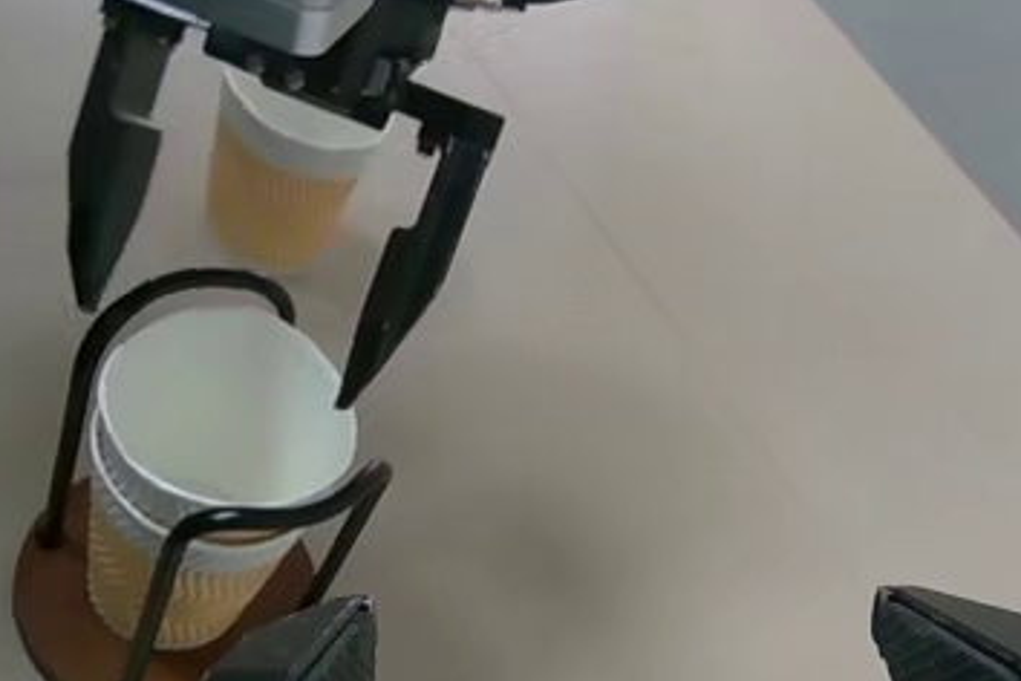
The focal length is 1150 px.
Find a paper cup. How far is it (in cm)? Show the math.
Pixel: (292, 160)
Edge pixels: (214, 153), (341, 207)
Size in pixels = √((341 − 214)² + (207 − 153)²) = 138 px
True size ≈ 5.6 cm
Depth = focal length × true size / size in pixels = 1150 × 5.6 / 138 = 46.7 cm
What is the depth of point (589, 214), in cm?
62.7
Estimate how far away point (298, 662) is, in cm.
8.3
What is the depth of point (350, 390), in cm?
31.8
